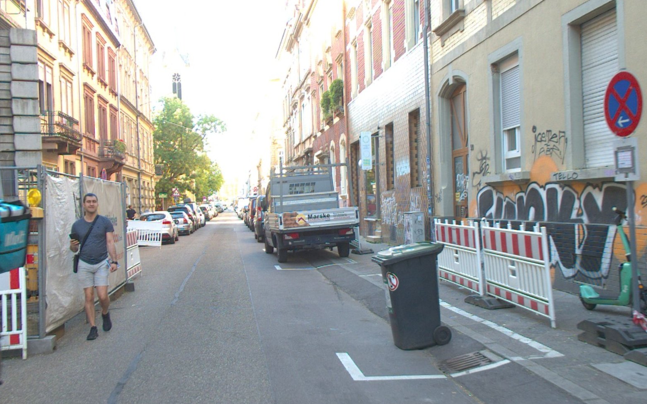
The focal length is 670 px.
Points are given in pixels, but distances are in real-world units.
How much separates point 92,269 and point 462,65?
9.20 metres

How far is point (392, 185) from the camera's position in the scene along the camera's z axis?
71.5 ft

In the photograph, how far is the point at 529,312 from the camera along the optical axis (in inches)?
328

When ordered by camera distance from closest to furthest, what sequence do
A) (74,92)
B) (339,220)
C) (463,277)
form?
(463,277) < (339,220) < (74,92)

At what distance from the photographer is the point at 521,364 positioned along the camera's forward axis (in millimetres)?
6003

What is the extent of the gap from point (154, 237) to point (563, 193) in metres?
18.8

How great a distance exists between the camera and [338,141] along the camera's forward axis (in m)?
31.6

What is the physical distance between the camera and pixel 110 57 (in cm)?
4034

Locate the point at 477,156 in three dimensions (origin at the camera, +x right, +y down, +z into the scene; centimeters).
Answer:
(314, -88, 1381)

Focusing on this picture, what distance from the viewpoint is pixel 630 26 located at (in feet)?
27.7

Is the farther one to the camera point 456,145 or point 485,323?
point 456,145

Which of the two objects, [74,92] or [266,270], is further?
[74,92]

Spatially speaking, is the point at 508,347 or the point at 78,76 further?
the point at 78,76

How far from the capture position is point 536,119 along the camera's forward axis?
1103cm

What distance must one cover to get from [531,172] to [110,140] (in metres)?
32.4

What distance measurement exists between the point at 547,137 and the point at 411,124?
8312 mm

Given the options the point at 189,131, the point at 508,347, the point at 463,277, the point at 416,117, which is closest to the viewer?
the point at 508,347

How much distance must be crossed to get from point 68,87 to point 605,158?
2563 centimetres

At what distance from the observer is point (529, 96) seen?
1129 centimetres

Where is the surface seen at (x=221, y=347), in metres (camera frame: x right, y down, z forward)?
(-1.10, 1.50, 7.23)

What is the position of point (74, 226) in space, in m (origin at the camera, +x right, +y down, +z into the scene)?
(-3.15, 0.30, 8.46)

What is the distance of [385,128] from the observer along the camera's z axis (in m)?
21.8

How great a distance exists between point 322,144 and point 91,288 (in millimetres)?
29328
